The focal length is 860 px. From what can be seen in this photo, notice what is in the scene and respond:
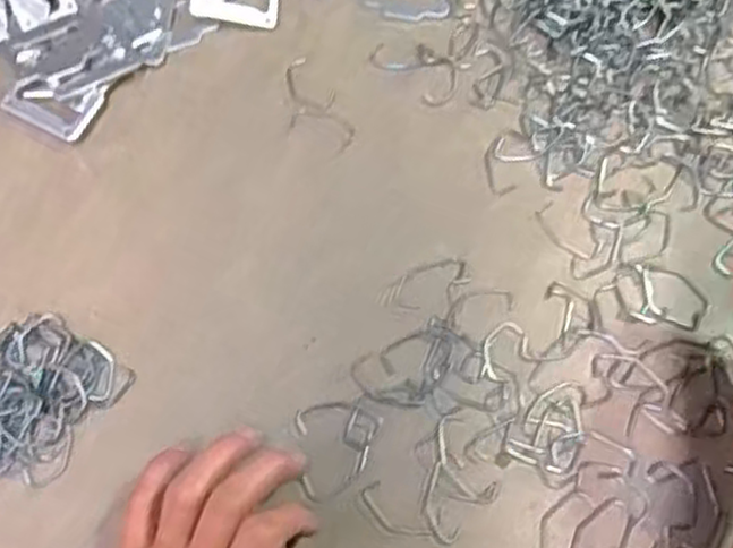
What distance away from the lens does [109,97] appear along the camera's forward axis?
1.604 feet

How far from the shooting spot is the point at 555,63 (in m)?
0.492

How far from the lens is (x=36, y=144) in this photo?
0.479 meters

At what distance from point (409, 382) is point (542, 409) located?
0.067m

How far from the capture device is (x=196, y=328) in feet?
1.432

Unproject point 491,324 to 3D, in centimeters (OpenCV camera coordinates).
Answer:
(6.3, 2.6, 43.9)

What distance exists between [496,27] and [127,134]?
0.220m

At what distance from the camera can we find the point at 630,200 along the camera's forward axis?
1.524 ft

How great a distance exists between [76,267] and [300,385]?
0.450ft

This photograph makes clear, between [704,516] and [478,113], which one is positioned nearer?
[704,516]

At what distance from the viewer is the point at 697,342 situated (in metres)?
0.433

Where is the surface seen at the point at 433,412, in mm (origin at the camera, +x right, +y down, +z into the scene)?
(33, 68, 422)

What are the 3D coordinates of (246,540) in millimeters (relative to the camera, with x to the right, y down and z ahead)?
(-49, 109, 351)

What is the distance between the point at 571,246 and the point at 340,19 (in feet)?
0.621

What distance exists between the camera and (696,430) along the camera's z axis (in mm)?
418

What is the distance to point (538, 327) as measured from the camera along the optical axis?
0.438 metres

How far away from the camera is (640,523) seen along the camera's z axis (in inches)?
15.87

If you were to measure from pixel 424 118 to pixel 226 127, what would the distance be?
0.110 m

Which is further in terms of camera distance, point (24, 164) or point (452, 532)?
point (24, 164)

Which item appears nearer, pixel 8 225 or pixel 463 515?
pixel 463 515

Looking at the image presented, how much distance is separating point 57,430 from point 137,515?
74 millimetres
